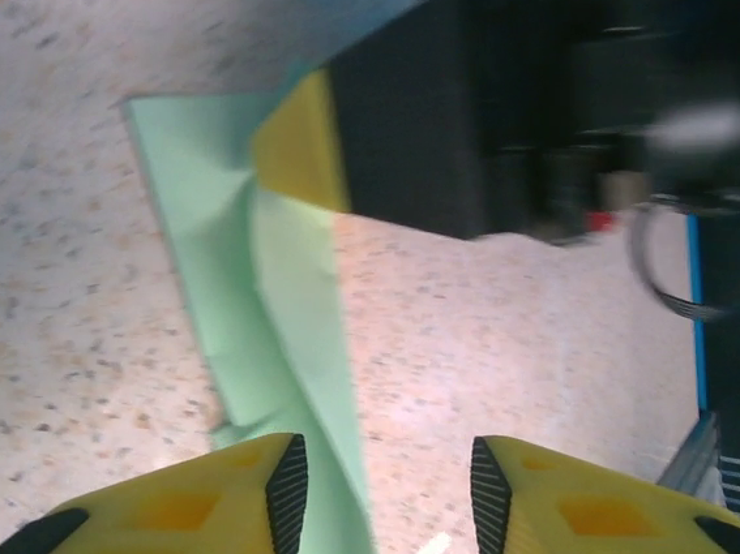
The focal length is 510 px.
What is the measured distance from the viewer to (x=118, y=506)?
64mm

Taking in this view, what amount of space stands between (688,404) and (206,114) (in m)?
0.600

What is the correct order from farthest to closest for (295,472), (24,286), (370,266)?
(370,266)
(24,286)
(295,472)

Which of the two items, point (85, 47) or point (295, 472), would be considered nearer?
point (295, 472)

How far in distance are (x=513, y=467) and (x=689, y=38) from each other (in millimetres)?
113

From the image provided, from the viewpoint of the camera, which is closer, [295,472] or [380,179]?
[295,472]

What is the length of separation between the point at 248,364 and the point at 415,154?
85 millimetres

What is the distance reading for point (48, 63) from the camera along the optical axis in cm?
12.3

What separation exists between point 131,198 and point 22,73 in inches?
1.43

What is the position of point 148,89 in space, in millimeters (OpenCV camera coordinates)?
(-61, -52, 140)

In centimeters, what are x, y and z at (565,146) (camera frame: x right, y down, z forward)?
(4.5, -3.0, 11.5)

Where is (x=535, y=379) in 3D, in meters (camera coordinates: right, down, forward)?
(0.097, 0.060, 0.295)

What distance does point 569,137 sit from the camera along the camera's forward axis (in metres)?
0.113

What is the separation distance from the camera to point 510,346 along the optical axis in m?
0.276

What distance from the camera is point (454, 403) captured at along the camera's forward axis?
0.239 m

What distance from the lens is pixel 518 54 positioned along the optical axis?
12.0cm

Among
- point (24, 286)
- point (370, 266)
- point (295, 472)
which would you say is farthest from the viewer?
point (370, 266)

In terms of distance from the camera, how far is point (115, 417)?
13.2 centimetres

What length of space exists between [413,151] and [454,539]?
0.193 meters

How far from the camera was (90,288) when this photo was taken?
0.423 ft

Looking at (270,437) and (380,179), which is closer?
(270,437)

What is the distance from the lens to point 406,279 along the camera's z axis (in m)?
0.216

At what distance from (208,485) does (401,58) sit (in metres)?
0.097
